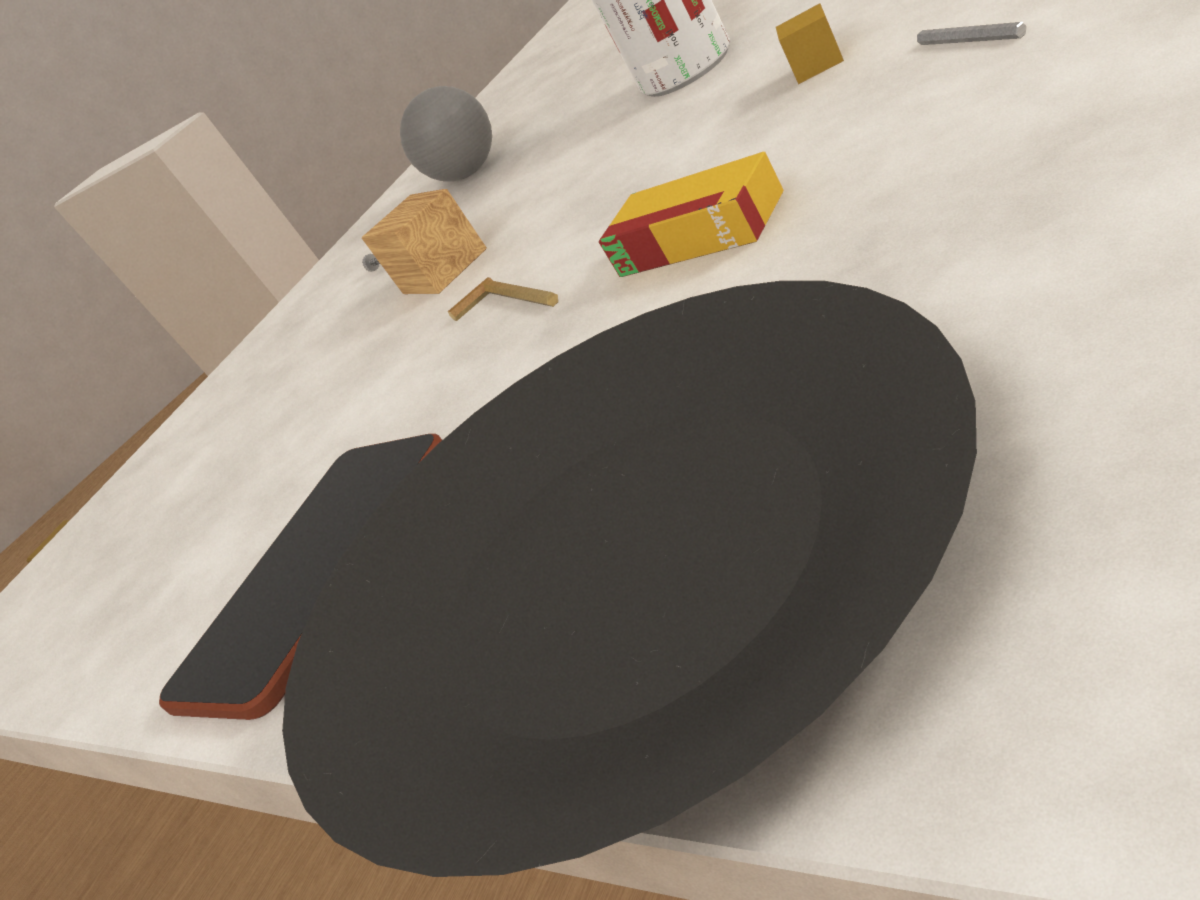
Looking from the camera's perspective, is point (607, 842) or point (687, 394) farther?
point (687, 394)

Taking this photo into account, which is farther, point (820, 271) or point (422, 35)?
point (422, 35)

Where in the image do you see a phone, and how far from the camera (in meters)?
(286, 589), 0.407 meters

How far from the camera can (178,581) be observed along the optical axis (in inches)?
19.22

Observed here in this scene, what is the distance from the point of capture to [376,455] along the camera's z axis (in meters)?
0.458

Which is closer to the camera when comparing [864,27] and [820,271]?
[820,271]

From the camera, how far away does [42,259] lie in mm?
3072

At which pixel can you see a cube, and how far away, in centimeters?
(809,43), 54.4 centimeters

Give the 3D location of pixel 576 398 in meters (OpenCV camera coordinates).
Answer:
(-0.009, -0.019, 0.390)

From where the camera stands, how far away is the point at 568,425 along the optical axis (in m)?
0.385

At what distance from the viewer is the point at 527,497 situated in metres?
0.372

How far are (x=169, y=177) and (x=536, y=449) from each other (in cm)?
143.2

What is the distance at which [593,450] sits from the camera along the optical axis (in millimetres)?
374

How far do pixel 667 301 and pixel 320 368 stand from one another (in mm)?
260

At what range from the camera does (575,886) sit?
43.43 inches

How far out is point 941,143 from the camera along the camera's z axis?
422 mm

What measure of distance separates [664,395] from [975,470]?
0.410ft

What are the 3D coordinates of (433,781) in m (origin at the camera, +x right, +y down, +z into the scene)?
(-0.044, 0.088, 0.273)

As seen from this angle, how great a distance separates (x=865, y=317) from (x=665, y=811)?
0.557 feet
